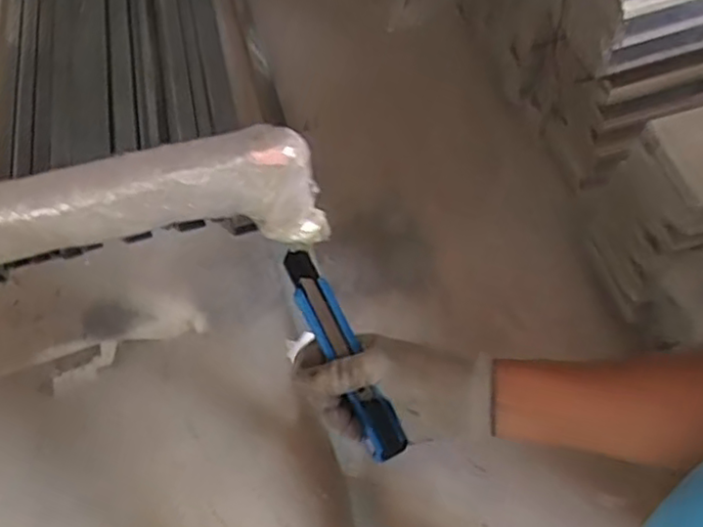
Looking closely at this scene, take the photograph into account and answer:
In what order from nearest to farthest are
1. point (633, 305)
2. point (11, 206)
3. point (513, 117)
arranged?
1. point (11, 206)
2. point (633, 305)
3. point (513, 117)

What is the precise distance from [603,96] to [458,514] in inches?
39.77

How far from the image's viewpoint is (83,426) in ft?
4.961

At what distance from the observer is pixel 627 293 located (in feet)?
4.726

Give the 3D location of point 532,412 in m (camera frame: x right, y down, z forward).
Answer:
(0.123, 0.102, 0.436)

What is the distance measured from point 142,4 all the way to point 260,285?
133.9cm

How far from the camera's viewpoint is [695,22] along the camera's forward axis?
4.813 ft

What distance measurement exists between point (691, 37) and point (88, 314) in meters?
1.599

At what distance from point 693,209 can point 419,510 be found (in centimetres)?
78.7

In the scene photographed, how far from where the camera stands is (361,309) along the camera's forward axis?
1.725m

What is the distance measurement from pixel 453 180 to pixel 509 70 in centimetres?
31.6

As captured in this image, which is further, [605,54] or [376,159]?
[376,159]

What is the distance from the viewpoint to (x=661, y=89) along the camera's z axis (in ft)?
5.208

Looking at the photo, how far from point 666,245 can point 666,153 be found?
0.639 ft

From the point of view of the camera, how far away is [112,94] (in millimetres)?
2380

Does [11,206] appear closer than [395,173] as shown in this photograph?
Yes

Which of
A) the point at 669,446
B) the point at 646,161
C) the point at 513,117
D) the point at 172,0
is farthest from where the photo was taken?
the point at 172,0

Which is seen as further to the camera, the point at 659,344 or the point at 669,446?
the point at 659,344

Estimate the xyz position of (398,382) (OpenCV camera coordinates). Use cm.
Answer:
(3.1, 8.1, 43.2)

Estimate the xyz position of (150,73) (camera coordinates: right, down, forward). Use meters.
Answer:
(-0.690, -0.634, 2.350)

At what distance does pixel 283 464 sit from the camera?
1.431 m

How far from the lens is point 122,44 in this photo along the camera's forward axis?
2422 mm

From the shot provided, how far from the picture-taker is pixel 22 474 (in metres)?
1.444
